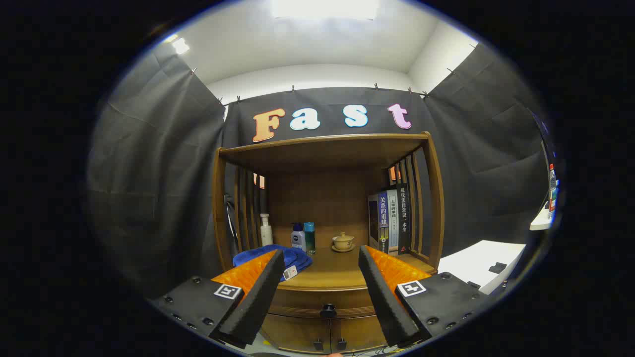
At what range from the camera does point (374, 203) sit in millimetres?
558

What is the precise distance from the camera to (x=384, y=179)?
0.698m

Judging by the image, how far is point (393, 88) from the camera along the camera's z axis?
1379 mm

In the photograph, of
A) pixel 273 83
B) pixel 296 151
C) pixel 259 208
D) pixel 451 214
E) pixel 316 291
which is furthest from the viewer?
pixel 273 83

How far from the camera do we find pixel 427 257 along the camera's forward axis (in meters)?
0.354

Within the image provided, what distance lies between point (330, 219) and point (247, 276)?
2.037ft

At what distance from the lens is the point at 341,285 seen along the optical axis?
32.7 centimetres

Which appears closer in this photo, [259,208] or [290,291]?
[290,291]

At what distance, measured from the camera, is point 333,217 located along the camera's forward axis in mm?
693

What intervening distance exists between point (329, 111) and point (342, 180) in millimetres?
897

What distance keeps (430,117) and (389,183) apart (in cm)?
126.5

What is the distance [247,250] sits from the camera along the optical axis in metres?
0.477

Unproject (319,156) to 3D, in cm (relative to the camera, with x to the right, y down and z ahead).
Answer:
(-0.7, -10.1, 49.2)

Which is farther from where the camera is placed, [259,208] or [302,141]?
[259,208]

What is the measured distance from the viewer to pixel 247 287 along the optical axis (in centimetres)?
7.2

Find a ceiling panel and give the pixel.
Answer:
[325, 9]

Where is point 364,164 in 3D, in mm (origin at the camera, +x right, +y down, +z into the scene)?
(168, -91, 621)

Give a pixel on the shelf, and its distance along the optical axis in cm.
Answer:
[322,199], 70.9 cm

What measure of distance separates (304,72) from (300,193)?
1702 millimetres
